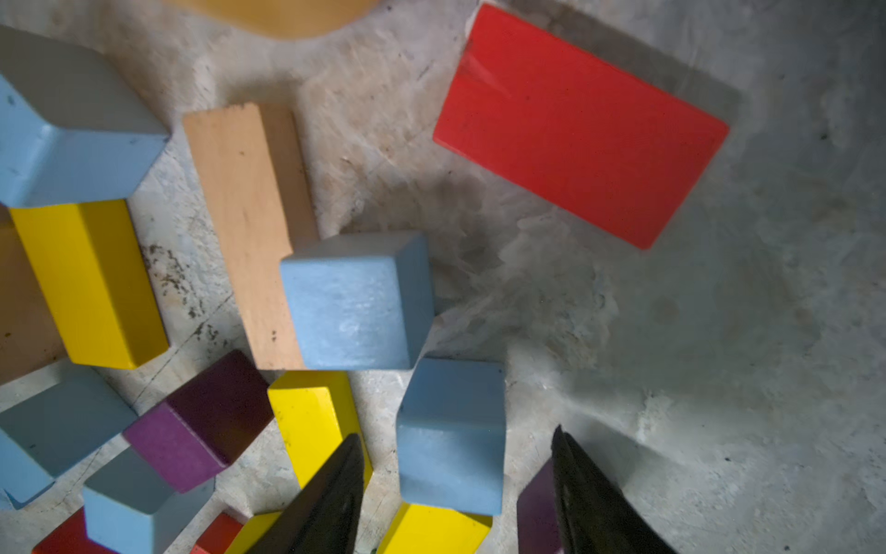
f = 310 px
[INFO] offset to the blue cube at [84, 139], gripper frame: 9.6 cm to the left, 8.1 cm up, 2.3 cm forward
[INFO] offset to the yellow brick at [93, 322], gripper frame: 12.7 cm to the left, 2.5 cm up, 2.8 cm forward
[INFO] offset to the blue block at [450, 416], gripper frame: 0.1 cm to the left, 1.7 cm up, 0.3 cm back
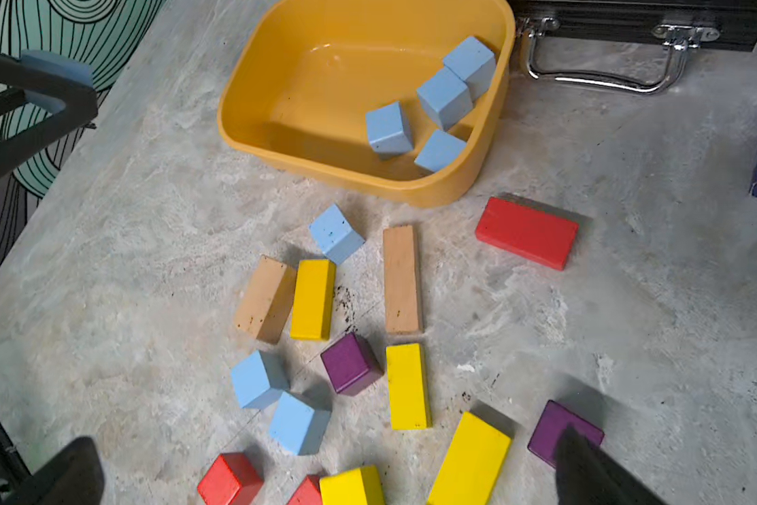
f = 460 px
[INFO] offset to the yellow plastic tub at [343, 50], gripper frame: 2.4 cm to the right, 0.7 cm up, 41.8 cm forward
